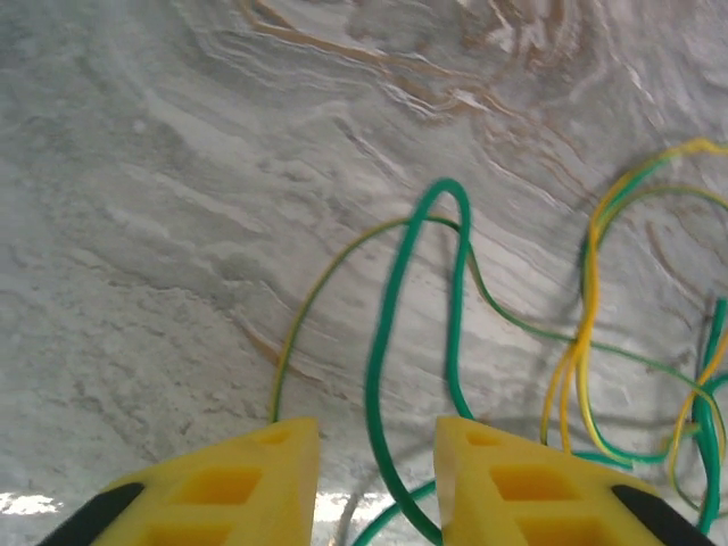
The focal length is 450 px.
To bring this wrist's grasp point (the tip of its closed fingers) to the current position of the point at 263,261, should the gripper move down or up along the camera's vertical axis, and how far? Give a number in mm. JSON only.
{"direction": "up", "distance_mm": 38}

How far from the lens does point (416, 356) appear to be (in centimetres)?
12.0

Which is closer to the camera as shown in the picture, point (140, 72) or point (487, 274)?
point (140, 72)

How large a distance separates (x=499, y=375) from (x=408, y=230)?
51mm

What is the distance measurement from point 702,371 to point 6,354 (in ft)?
0.68

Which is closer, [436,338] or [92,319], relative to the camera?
[92,319]

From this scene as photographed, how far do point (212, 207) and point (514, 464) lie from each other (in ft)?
0.27

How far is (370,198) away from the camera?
0.377ft

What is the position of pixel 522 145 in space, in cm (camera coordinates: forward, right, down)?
(13.1, 4.5, -3.8)

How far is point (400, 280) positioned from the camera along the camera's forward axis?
11.8 centimetres

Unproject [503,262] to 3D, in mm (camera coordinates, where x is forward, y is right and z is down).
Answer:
(129, 39, -3)

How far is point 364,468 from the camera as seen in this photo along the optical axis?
4.55 inches

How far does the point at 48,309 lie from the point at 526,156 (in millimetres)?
127

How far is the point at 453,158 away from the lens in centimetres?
12.3

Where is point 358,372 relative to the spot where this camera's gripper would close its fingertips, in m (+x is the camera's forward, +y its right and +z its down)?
(0.022, -0.004, -0.010)

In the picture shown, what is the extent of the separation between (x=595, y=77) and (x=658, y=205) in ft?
0.16

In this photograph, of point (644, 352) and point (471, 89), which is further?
point (644, 352)

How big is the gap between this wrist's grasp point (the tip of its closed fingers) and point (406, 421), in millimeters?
28

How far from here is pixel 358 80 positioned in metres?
0.11

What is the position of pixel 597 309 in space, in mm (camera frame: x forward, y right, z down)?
(142, 73, 12)

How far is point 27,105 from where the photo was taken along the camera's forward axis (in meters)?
0.09

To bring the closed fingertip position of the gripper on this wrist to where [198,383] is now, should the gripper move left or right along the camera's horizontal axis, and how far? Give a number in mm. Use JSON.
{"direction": "left", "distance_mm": 40}

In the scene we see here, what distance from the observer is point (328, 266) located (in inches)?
4.39

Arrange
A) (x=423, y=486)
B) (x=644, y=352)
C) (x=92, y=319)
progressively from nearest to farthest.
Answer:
1. (x=92, y=319)
2. (x=423, y=486)
3. (x=644, y=352)

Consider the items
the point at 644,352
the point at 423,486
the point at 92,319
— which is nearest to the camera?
the point at 92,319

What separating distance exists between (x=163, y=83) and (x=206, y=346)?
0.06 metres

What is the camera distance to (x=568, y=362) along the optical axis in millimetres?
137
